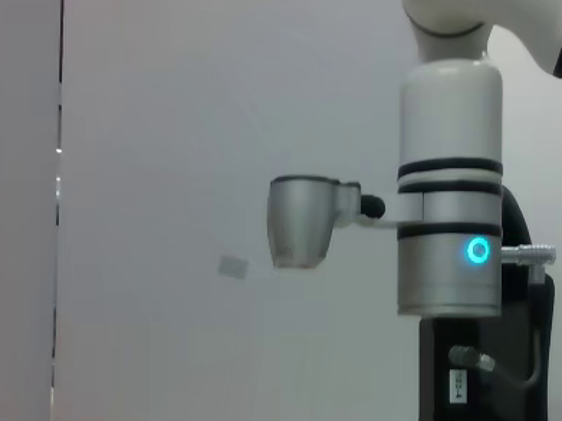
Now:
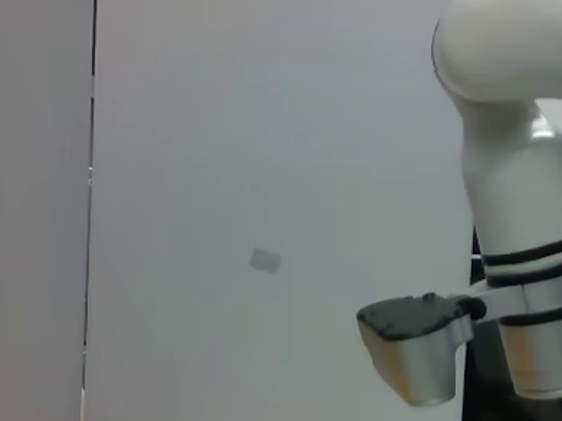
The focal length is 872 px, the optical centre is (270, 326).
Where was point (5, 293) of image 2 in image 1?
out of view
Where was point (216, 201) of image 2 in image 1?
[183, 209]
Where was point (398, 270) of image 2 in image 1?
[363, 276]
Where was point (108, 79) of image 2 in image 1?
[75, 88]
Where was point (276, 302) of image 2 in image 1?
[244, 308]
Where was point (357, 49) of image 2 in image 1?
[320, 58]
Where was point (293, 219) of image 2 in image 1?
[260, 225]
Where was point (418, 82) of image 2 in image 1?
[381, 91]
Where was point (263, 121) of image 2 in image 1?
[229, 129]
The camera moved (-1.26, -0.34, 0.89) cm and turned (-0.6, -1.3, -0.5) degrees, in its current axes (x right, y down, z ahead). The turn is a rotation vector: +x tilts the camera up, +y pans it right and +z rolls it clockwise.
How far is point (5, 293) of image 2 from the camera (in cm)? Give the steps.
In image 1: out of view, so can't triangulate
Depth by eye ≈ 77.7 cm
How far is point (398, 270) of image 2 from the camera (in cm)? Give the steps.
In image 1: (363, 276)
Lens distortion: small
Without the rotation = (363, 276) rotated by (0.6, 1.3, 0.5) degrees = (384, 268)
Shift in x = 384 - 398 = -14 px
Pixels from centre = 384 - 270 = 114 px
Depth = (focal length · move right - pixels from centre · move ahead) / shift = (872 · (-1.26) - 114 · 0.89) / (-14) = (-1098.72 - 101.46) / (-14) = -1200.18 / (-14) = 85.7 cm
